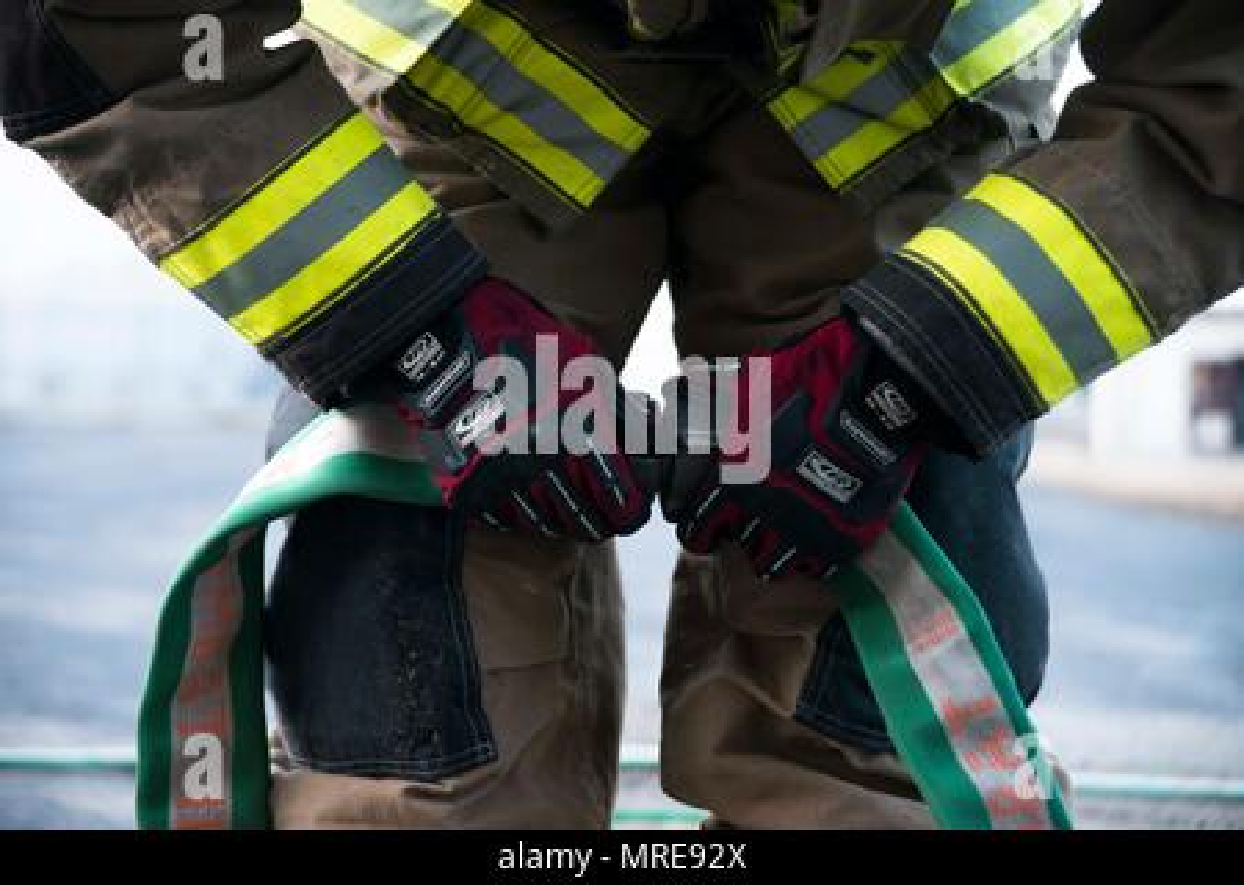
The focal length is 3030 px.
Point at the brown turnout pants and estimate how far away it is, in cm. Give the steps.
Position in the image: (573, 595)
Opposite edges: (590, 822), (733, 87)
Apparent size = sqrt((733 - 590)**2 + (822 - 87)**2) = 749 px
Actual size ~ 49.0 cm
Depth = focal length * actual size / apparent size = 3030 * 49.0 / 749 = 198.2 cm
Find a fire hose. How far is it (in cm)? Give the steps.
Position in the image: (380, 463)
Opposite edges: (164, 629), (1018, 695)
Apparent size = sqrt((1018 - 164)**2 + (695 - 629)**2) = 857 px
Actual size ~ 53.2 cm
Depth = focal length * actual size / apparent size = 3030 * 53.2 / 857 = 188.1 cm
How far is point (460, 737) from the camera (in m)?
1.905
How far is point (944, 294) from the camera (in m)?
1.800
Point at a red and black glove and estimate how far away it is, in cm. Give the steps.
Position in the image: (811, 457)
Opposite edges: (709, 551), (899, 369)
Apparent size = sqrt((899 - 709)**2 + (551 - 369)**2) = 263 px
Actual size ~ 16.0 cm
Depth = focal length * actual size / apparent size = 3030 * 16.0 / 263 = 184.3 cm
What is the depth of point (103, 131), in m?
1.796
